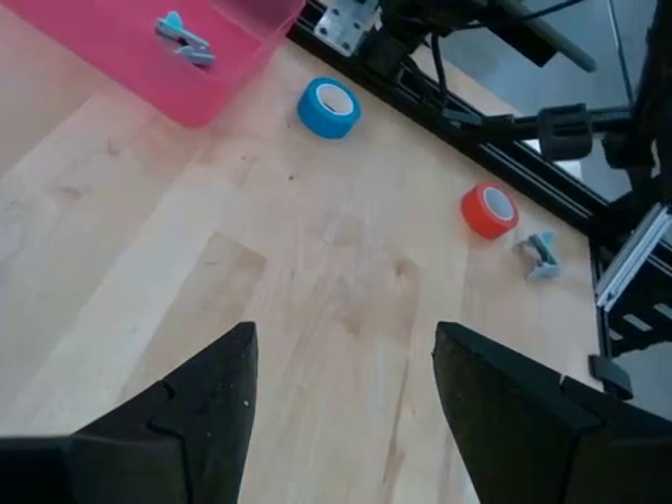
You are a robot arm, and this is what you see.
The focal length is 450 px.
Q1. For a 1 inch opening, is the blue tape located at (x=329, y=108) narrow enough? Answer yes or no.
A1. No.

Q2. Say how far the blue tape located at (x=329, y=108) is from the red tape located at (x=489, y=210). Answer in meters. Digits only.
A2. 0.201

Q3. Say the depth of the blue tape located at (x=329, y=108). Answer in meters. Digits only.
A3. 0.448

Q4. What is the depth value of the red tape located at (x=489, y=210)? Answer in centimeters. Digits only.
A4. 48.2

